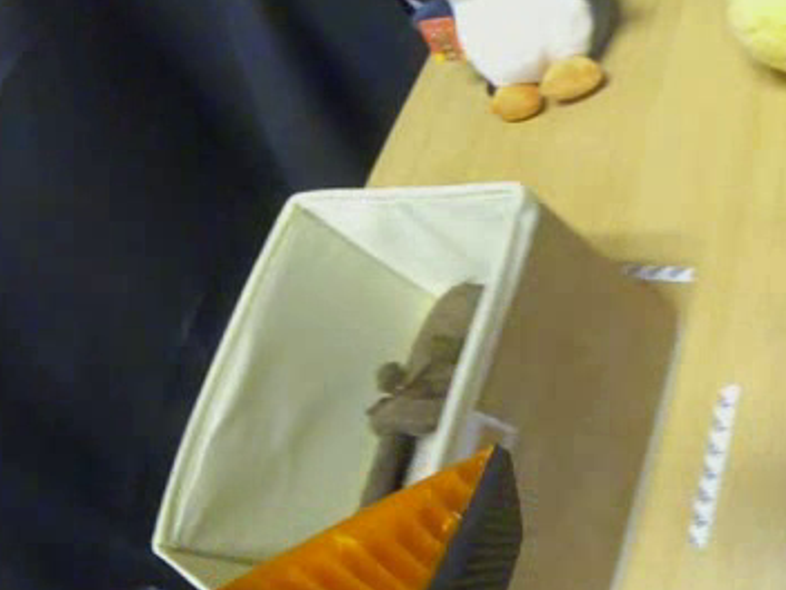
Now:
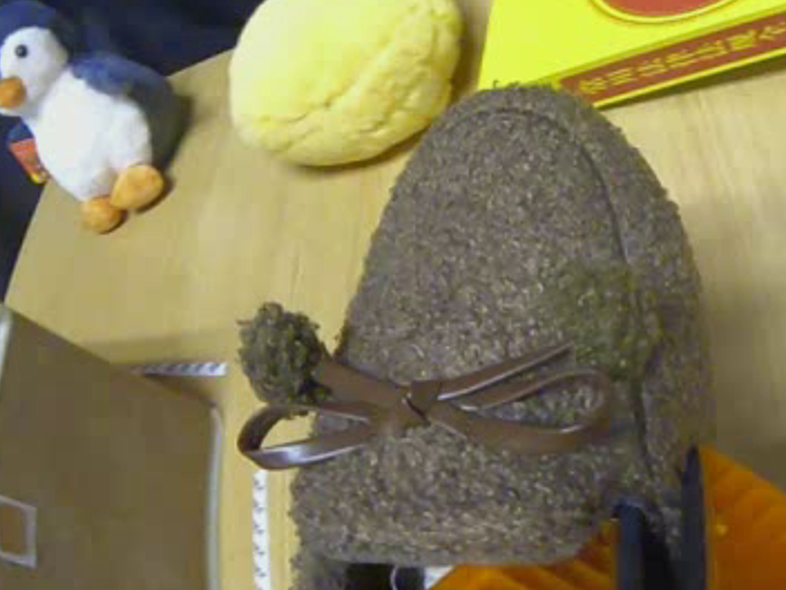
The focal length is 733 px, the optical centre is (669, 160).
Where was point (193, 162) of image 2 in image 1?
[631, 59]
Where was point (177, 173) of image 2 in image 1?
[613, 69]
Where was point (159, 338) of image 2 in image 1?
[593, 239]
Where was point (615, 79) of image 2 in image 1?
out of view
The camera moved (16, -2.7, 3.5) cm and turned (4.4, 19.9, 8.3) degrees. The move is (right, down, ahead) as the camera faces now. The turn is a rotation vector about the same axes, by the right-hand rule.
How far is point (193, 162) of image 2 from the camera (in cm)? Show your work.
In image 1: (631, 59)
Lens distortion: too large to triangulate
Depth by eye ~ 53.8 cm
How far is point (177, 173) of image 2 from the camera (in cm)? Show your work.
In image 1: (613, 69)
Lens distortion: too large to triangulate
Depth by eye ~ 53.6 cm
